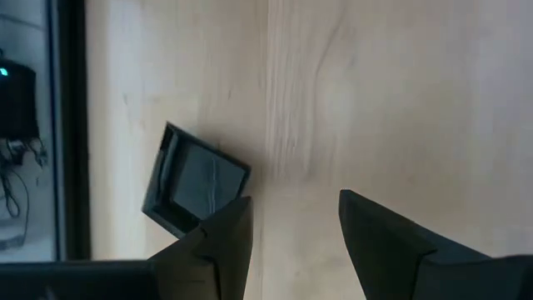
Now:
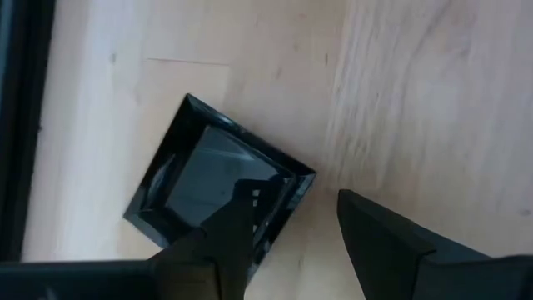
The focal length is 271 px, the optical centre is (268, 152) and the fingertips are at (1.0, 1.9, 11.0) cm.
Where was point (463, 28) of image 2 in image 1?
[348, 43]
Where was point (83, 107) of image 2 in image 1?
[112, 136]
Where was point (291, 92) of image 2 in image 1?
[240, 108]
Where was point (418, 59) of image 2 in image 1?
[321, 75]
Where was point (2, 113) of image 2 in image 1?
[65, 147]
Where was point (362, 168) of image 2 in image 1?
[293, 159]
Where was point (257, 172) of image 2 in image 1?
[227, 169]
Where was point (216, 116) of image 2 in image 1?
[189, 135]
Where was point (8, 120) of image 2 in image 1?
[69, 151]
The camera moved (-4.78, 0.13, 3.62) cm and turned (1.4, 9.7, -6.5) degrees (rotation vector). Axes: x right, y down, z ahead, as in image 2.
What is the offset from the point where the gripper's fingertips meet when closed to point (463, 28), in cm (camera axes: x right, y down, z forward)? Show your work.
Match in image 1: (348, 43)
Lens distortion: small
Without the rotation = (348, 43) rotated by (-1.4, -9.7, 6.5) degrees = (310, 61)
Parallax in x = 310 − 463 = -153 px
Pixels from centre = 310 − 268 = 42 px
Depth = (focal length × move right − pixels from centre × move ahead) ÷ parallax = (271 × (-4.78) − 42 × 3.62) ÷ (-153) = (-1295.38 − 152.04) ÷ (-153) = -1447.42 ÷ (-153) = 9.5 cm
Right of the camera = (x − centre x) × depth ÷ focal length = (463 − 268) × 9.5 ÷ 271 = 6.8 cm
Down from the camera = (y − centre y) × depth ÷ focal length = (28 − 152) × 9.5 ÷ 271 = -4.3 cm
Offset = (right, down, depth) − fingertips = (6.8, -4.3, 9.5) − (1.0, 1.9, 11.0) = (5.8, -6.2, -1.5) cm
Would closing now pinch that exact spot? no
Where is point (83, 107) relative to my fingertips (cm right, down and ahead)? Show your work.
Match in image 1: (112, 136)
Lens distortion: small
Without the rotation = (112, 136) rotated by (-1.4, -9.7, 6.5) degrees = (47, 119)
Parallax in x = 47 − 83 = -36 px
Pixels from centre = 47 − 268 = -221 px
Depth = (focal length × move right − pixels from centre × move ahead) ÷ parallax = (271 × (-4.78) − (-221) × 3.62) ÷ (-36) = (-1295.38 − (-800.02)) ÷ (-36) = -495.36 ÷ (-36) = 13.8 cm
Right of the camera = (x − centre x) × depth ÷ focal length = (83 − 268) × 13.8 ÷ 271 = -9.4 cm
Down from the camera = (y − centre y) × depth ÷ focal length = (107 − 152) × 13.8 ÷ 271 = -2.3 cm
Offset = (right, down, depth) − fingertips = (-9.4, -2.3, 13.8) − (1.0, 1.9, 11.0) = (-10.4, -4.2, 2.8) cm
Would closing now pinch that exact spot? no
